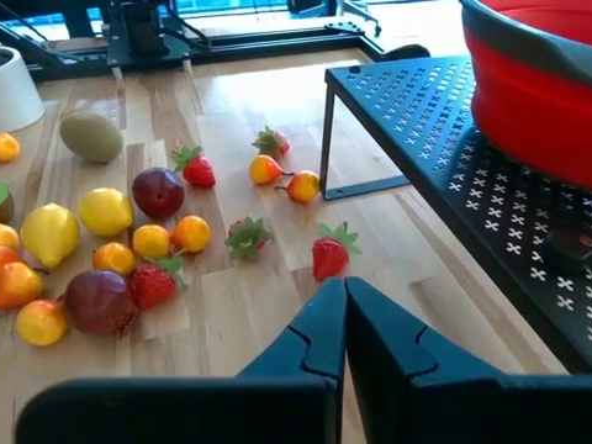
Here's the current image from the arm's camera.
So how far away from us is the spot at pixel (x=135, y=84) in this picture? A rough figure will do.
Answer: I'd say 24 inches.
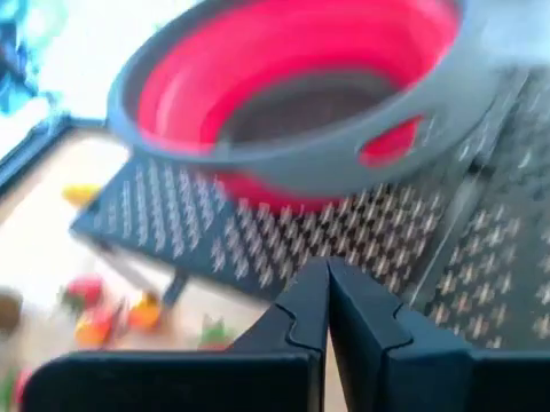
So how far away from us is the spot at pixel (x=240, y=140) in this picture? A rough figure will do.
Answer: I'd say 10 inches.
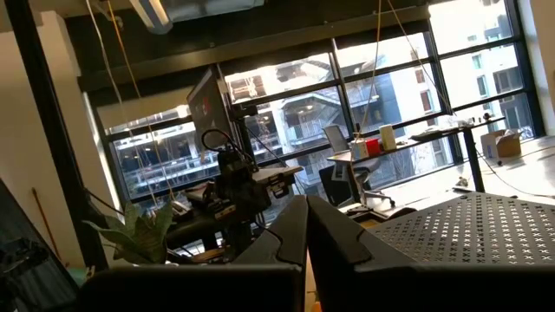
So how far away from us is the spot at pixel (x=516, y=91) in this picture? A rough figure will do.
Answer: I'd say 161 inches.
